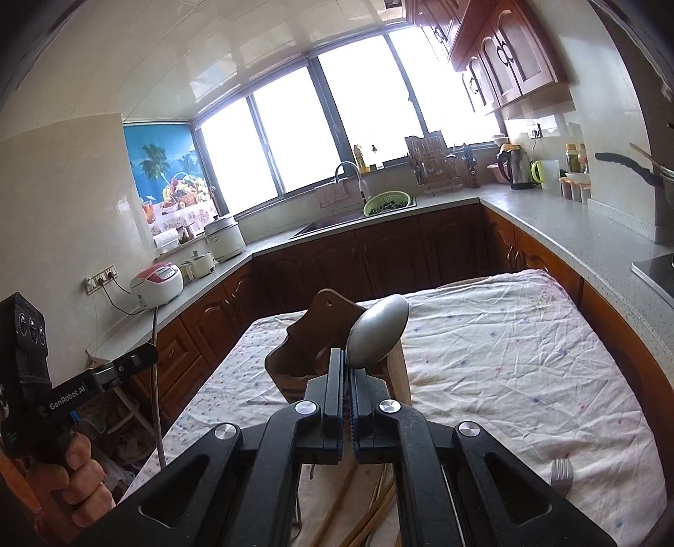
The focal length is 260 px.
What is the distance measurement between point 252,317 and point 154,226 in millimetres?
1098

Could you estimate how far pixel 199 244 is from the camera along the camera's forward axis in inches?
72.95

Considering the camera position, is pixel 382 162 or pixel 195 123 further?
pixel 195 123

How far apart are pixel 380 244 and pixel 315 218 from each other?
0.802m

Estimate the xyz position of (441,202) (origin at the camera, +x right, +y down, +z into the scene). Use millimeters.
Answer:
(531, -465, 1269)

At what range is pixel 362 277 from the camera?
1532 millimetres

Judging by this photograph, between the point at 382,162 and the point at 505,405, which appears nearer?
the point at 505,405

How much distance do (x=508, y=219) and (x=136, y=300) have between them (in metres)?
1.926

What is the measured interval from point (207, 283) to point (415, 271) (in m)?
1.159

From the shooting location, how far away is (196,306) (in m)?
1.165

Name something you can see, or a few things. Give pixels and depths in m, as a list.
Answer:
- flowered tablecloth [505, 362]: 0.318 m
- dull steel spoon [378, 332]: 0.103 m

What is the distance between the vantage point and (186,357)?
1045mm

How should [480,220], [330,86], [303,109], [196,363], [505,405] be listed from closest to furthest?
1. [505,405]
2. [196,363]
3. [480,220]
4. [330,86]
5. [303,109]

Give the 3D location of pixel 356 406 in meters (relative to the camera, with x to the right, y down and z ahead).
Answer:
(0.005, 0.041, 0.083)

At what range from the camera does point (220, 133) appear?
2028mm

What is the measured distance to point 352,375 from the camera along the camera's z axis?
0.103 metres

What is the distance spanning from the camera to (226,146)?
6.840 feet

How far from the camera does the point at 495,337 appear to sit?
373 millimetres
